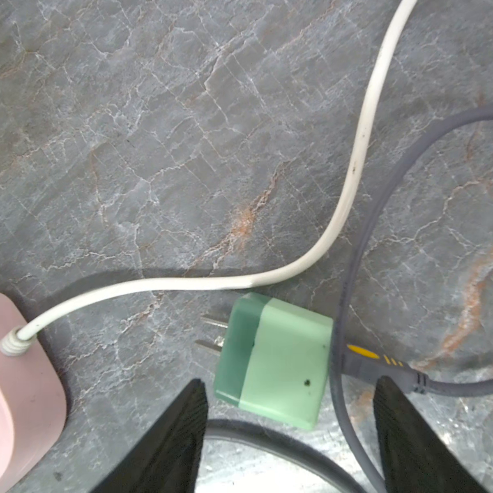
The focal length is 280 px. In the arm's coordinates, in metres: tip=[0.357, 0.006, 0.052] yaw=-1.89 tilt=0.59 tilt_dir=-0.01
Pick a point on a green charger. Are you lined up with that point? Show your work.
Green charger: pixel (282, 359)
Spot straight below the gripper: (293, 382)
Error right in the picture ≈ -0.005 m
Error up in the picture ≈ 0.008 m
Picture right, in the arm's axes = (cos(yaw), sin(yaw)) = (cos(-1.89), sin(-1.89)) = (-0.314, -0.949)
Picture up, in the arm's axes = (-sin(yaw), cos(yaw)) = (0.949, -0.314)
Move = error right · picture right + error up · picture up = -0.005 · (-0.314, -0.949) + 0.008 · (0.949, -0.314) = (0.009, 0.002) m
Goal = tip + move = (0.357, 0.006) + (0.009, 0.002) = (0.366, 0.008) m
Distance to move = √(0.009² + 0.002²) = 0.009 m
Lined up (within 0.02 m)? 0.009 < 0.02, so yes
